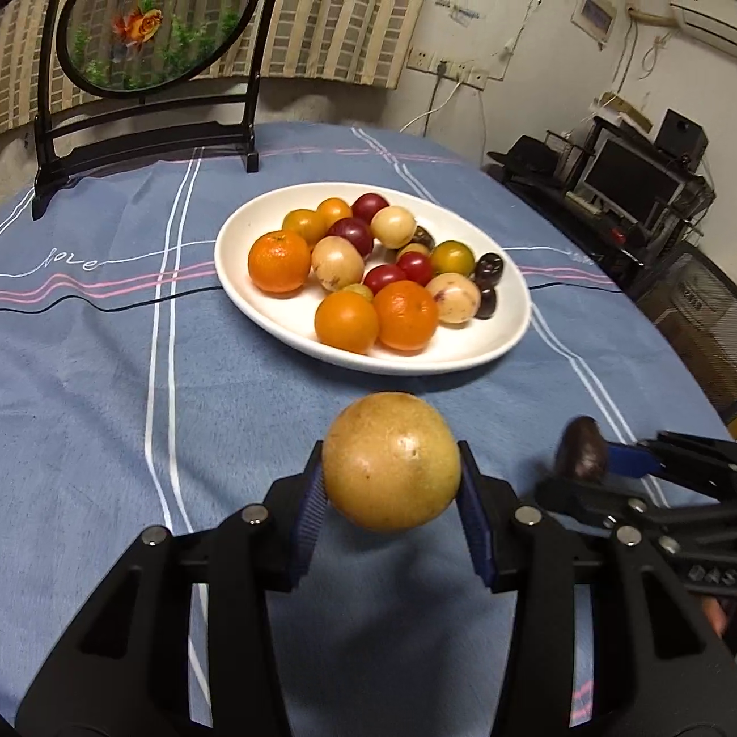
the orange at pixel [407, 310] camera range = 21.1 centimetres
the brownish-yellow fruit at pixel [391, 454] aperture needed = 4.2 centimetres
range the brownish-yellow fruit at pixel [391, 454] to the dark purple fruit at pixel [489, 270] = 23.6 centimetres
the brownish-yellow fruit at pixel [391, 454] distance to camera = 9.6 centimetres
